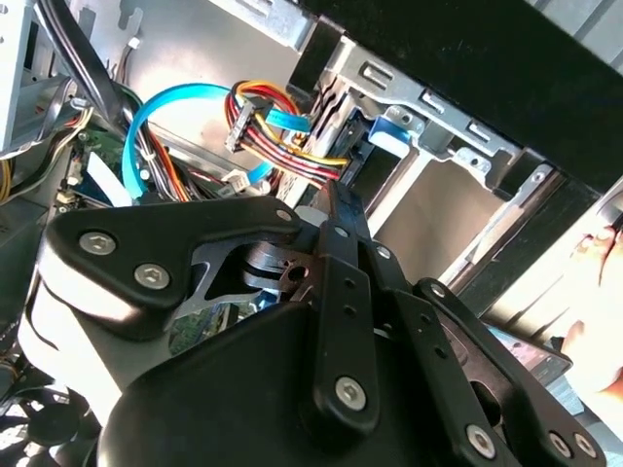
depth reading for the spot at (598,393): 19.6 in
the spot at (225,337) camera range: 2.8 in
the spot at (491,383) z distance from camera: 3.8 in
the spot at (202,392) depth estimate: 2.4 in
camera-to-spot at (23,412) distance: 12.9 in
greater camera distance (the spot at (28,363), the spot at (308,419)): the spot at (28,363)
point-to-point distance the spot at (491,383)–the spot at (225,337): 2.7 in
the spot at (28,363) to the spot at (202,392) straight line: 15.7 in
